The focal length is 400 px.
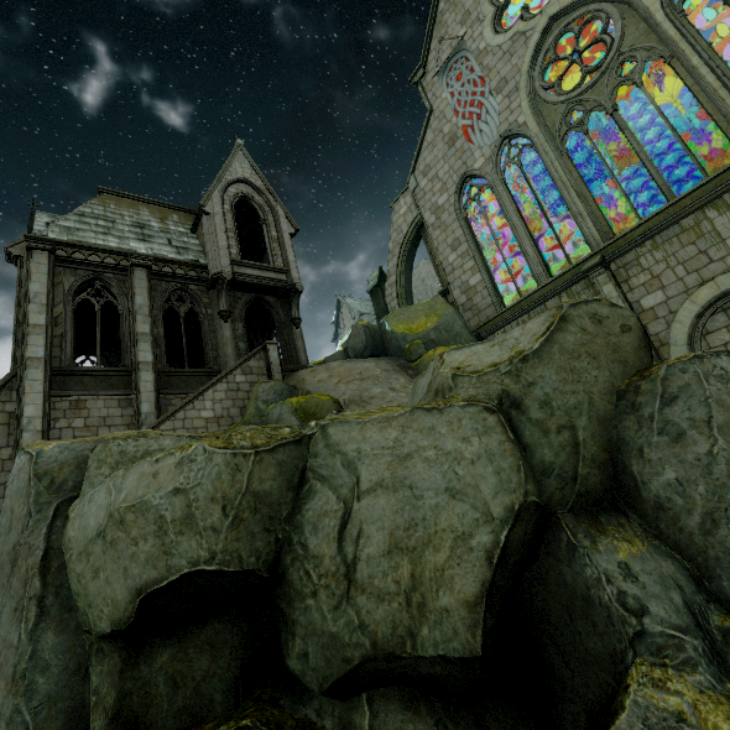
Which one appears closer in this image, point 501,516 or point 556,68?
point 501,516

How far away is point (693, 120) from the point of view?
3019 cm

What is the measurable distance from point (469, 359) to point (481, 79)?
19136 mm

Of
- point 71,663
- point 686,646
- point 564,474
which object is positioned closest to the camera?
point 686,646

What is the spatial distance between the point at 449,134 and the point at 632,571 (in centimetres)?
2062

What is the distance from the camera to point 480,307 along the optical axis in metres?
17.5

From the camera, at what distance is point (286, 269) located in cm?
2084

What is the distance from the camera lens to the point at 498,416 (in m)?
3.29

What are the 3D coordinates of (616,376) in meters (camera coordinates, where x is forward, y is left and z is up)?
(3.61, -2.28, -0.11)

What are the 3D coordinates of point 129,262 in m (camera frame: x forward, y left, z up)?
(17.00, 10.18, 4.39)

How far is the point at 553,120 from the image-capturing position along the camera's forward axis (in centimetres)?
1528

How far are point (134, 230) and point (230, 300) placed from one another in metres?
5.53

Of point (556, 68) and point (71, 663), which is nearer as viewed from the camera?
point (71, 663)

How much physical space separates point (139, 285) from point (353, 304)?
46.0 metres

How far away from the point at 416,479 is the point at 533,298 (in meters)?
13.7

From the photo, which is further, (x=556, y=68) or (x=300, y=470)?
(x=556, y=68)

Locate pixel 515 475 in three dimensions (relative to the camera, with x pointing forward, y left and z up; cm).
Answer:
(310, -117, -87)

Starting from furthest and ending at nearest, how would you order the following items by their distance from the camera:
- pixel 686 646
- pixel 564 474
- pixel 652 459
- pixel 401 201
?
pixel 401 201 → pixel 564 474 → pixel 652 459 → pixel 686 646

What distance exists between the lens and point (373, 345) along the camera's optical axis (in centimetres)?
1661

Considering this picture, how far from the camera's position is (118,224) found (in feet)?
61.5

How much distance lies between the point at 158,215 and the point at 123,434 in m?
19.0

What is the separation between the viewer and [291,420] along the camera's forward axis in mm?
11696

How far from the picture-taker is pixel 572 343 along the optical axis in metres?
3.69
